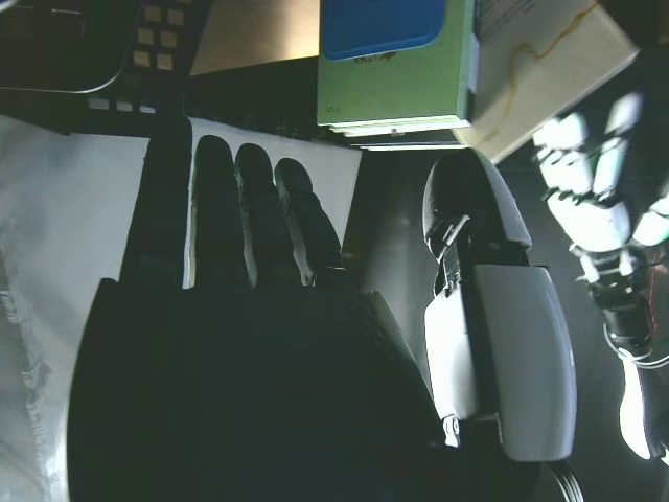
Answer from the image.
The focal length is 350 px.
1. What's the camera's distance to the spot at pixel x=156, y=96 in centimeters?
34.8 cm
2. What's the camera's distance to the spot at pixel x=370, y=76 in centimeters?
40.0 cm
3. What's the camera's distance to the spot at pixel x=354, y=71 in centimeters?
40.9 cm
4. What's the camera's distance to the spot at pixel x=458, y=43 in centimeters?
35.7 cm
5. What's the camera's distance to the spot at pixel x=362, y=42 in centimeters?
40.1 cm
